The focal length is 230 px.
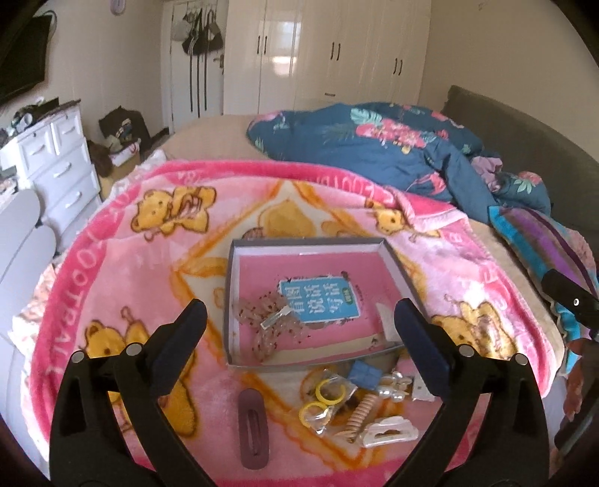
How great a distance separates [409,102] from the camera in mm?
2340

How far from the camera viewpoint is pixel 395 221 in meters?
0.550

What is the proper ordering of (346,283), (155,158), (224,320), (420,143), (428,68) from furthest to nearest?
(428,68) > (155,158) > (420,143) > (346,283) > (224,320)

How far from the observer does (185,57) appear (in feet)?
6.778

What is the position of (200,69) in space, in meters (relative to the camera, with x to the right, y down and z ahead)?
(-1.307, -2.233, 2.241)

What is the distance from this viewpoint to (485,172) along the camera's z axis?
80.4 cm

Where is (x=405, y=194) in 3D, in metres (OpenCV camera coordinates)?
(0.301, -0.126, 0.598)

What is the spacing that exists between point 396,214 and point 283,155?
1.339ft

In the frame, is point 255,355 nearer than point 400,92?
Yes

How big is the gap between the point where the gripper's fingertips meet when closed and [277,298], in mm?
206

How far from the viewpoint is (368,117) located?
25.85 inches

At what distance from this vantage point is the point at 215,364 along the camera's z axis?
264 millimetres

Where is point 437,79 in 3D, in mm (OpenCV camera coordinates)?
(1646, -1892, 1883)

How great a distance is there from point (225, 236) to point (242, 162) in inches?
12.17

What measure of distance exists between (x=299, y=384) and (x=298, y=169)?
52.6 cm

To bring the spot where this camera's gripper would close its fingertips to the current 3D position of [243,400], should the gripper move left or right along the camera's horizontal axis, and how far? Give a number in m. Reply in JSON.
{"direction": "left", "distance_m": 0.065}

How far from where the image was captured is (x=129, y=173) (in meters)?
1.296

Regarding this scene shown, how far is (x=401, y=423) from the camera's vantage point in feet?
0.636

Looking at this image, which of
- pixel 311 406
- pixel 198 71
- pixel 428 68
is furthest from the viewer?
pixel 198 71

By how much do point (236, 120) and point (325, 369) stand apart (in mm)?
1454

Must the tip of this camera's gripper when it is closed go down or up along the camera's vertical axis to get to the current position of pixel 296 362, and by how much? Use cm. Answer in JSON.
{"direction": "down", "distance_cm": 13.1}

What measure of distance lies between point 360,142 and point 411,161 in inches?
6.75

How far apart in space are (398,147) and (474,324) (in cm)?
51.1

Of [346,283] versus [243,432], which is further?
[346,283]

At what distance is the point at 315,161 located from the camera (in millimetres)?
643

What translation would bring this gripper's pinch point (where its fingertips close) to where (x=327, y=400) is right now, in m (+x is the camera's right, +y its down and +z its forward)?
(0.035, 0.162, 0.099)

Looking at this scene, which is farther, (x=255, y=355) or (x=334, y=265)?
(x=334, y=265)
